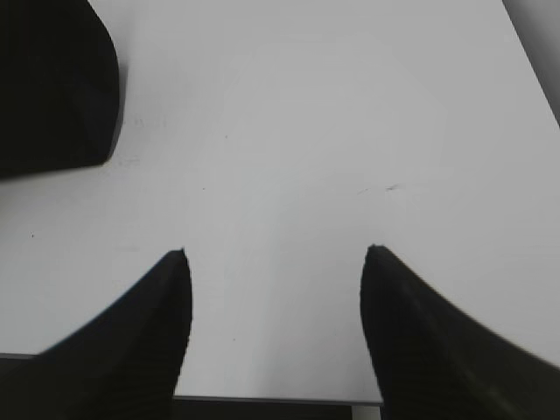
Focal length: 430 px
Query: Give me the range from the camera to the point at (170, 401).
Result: ~4.0 inches
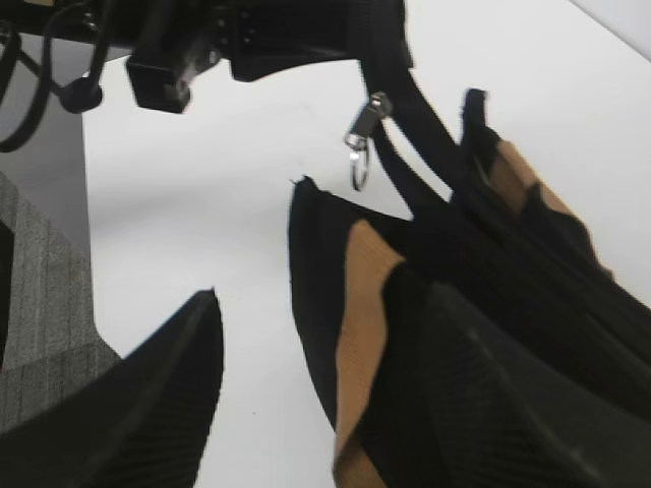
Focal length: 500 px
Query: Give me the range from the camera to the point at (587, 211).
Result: ~15.4 inches
